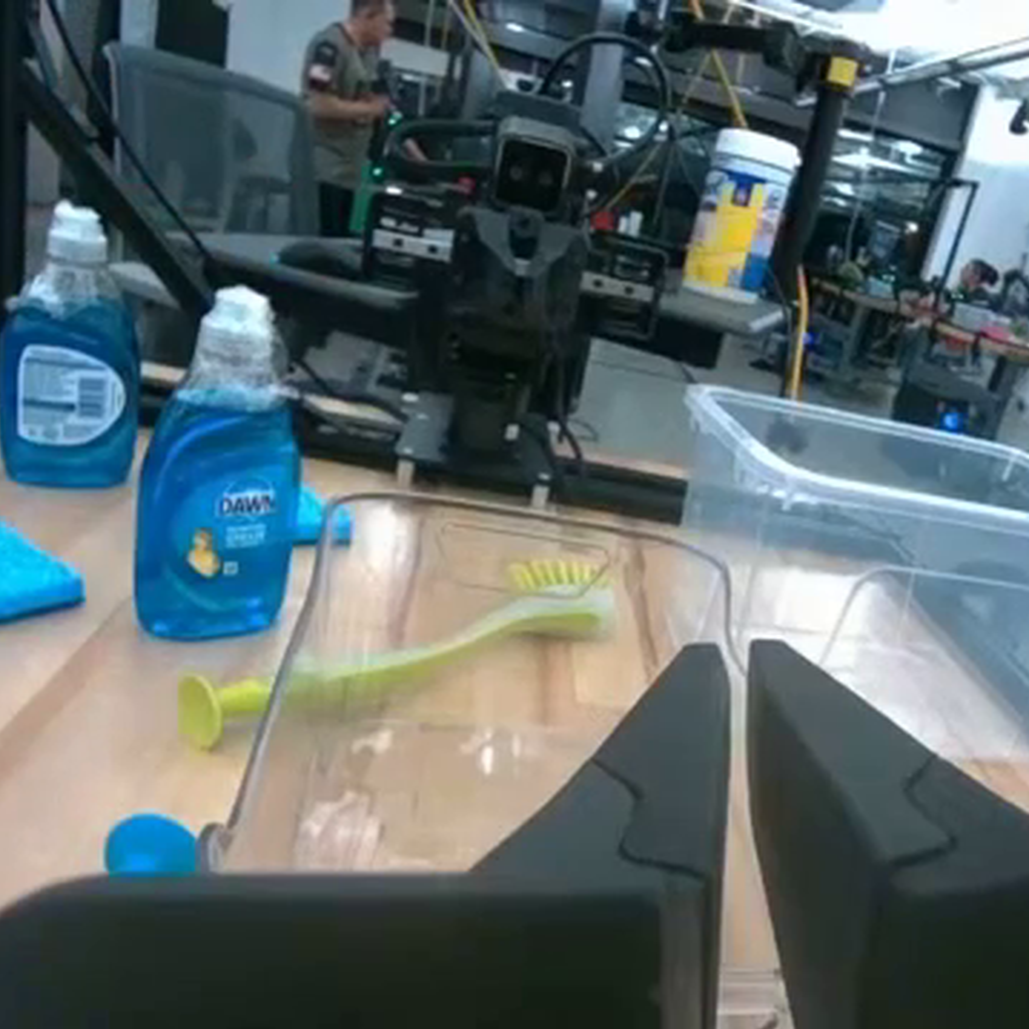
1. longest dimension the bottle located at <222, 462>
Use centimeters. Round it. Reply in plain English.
It measures roughly 16 centimetres.
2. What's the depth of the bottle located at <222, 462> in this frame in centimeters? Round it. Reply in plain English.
I'd say 42 centimetres.
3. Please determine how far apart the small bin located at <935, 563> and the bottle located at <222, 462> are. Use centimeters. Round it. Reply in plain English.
About 34 centimetres.
